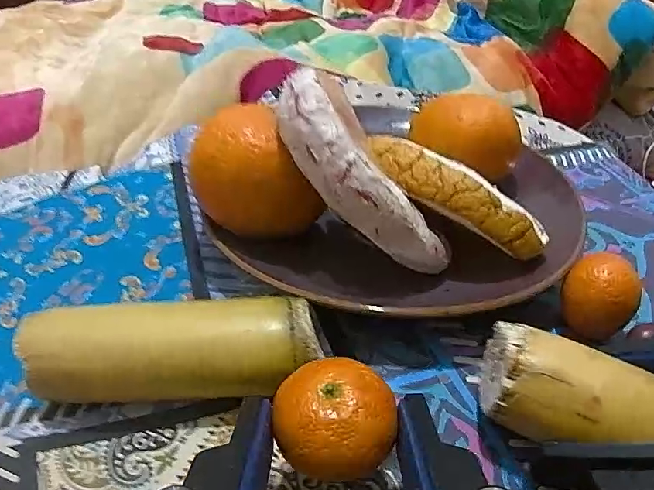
Operator: Which is closer to the camera if you compare the long yellow roll at column 186, row 350 and the colourful quilt at column 35, row 87?
Robot: the long yellow roll
Operator: How long would a straight line from the long yellow roll at column 186, row 350 to the colourful quilt at column 35, row 87 be?
Robot: 47.3 centimetres
Operator: What gripper opening do I need for the long yellow roll at column 186, row 350?
Robot: 3.2 centimetres
